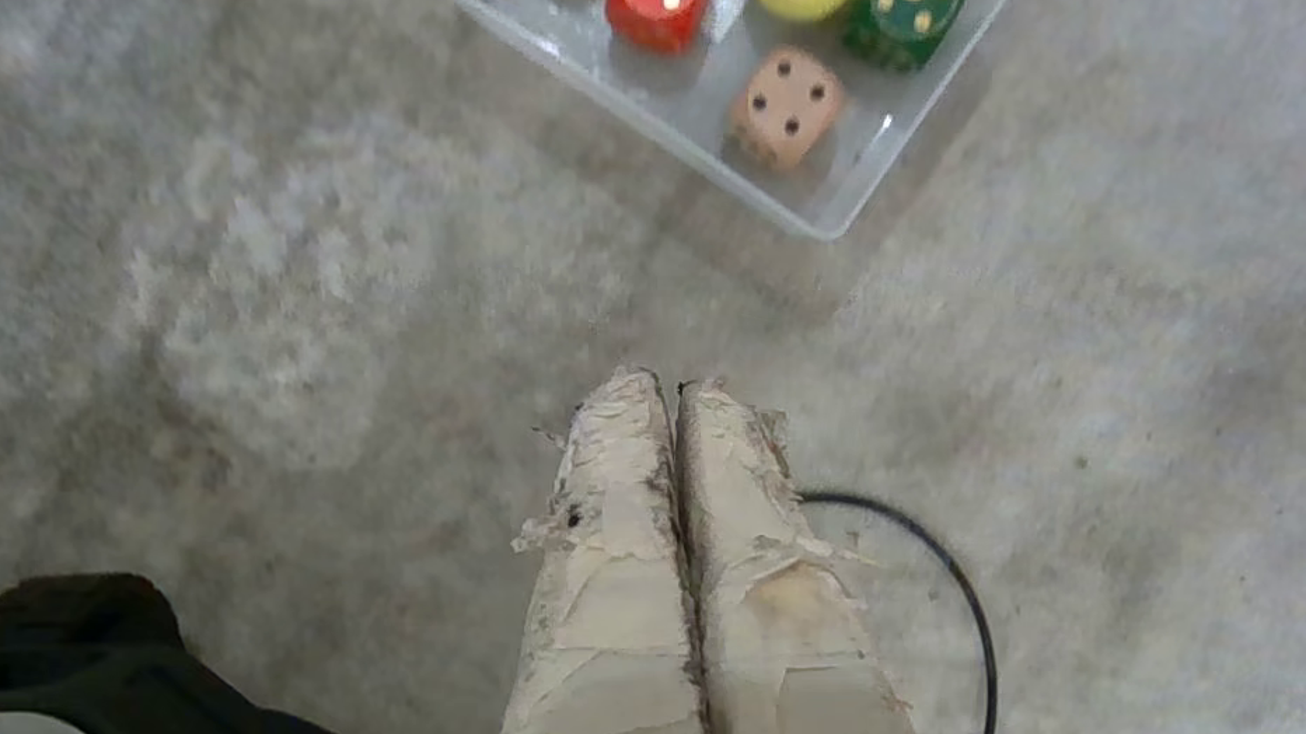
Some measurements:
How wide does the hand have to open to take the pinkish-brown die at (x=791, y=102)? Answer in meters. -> 0.046 m, roughly.
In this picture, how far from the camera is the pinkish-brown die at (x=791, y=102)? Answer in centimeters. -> Somewhere near 46.4 cm.
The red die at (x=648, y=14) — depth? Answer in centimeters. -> It's roughly 46.5 cm from the lens.
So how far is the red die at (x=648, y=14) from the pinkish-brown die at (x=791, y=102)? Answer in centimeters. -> It's about 8.7 cm.
